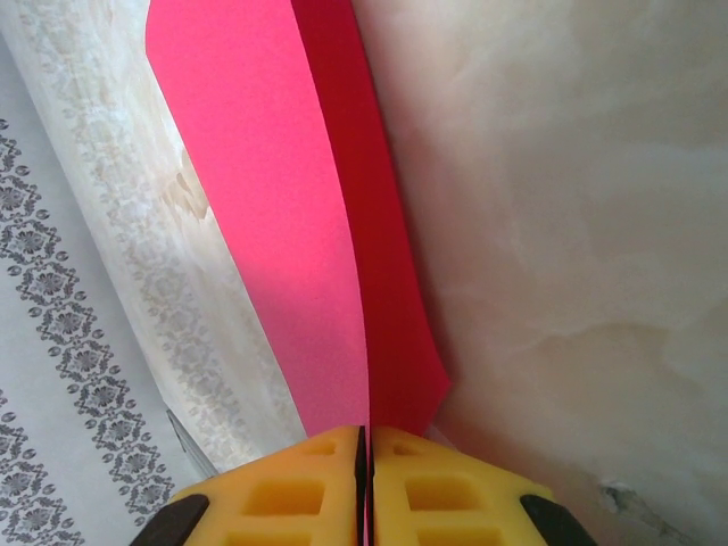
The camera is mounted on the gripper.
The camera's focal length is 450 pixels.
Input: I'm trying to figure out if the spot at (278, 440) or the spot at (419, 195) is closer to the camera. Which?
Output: spot at (419, 195)
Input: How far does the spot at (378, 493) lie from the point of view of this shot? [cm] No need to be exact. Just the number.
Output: 6
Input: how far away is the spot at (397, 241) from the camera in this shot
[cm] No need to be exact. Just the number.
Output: 8
